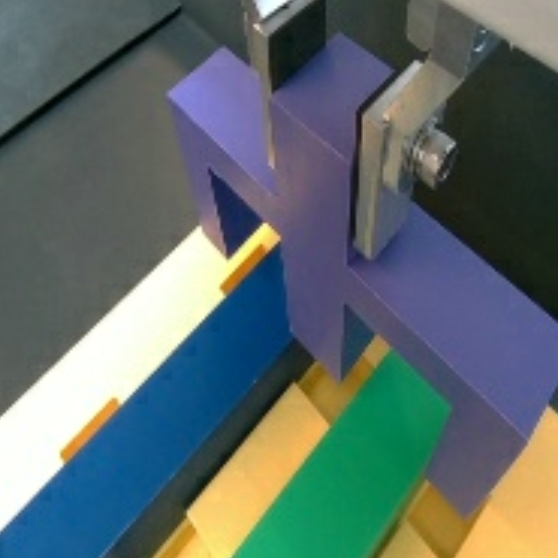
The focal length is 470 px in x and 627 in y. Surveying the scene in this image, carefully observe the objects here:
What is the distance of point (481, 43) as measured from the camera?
3.85 inches

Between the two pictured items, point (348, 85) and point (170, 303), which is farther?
point (170, 303)

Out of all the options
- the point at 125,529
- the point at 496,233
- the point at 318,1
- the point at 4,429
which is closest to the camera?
the point at 318,1

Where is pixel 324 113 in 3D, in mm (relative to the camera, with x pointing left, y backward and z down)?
(-13, -130, -35)

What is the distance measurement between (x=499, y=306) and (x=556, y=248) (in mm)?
161

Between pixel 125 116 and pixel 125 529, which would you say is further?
pixel 125 116

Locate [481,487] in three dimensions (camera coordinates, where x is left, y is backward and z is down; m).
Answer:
(-0.068, -0.153, 0.052)

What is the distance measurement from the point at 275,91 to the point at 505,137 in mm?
186

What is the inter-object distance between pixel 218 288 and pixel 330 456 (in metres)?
0.11

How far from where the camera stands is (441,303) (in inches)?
5.51

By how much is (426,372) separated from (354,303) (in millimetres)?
29

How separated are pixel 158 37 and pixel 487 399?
17.12 inches

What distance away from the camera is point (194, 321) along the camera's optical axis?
10.36 inches

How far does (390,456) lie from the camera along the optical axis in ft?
0.63

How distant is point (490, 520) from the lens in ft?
0.66

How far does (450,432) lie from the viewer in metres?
0.15

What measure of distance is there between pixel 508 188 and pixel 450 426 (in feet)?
0.56

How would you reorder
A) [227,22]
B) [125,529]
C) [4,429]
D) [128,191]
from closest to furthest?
[125,529] → [4,429] → [128,191] → [227,22]

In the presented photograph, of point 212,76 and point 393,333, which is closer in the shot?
point 393,333

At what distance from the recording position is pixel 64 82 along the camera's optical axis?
17.26 inches

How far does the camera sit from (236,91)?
188 mm

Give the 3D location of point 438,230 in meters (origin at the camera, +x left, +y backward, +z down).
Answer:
(-0.053, -0.152, -0.012)

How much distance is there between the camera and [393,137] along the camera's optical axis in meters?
0.11
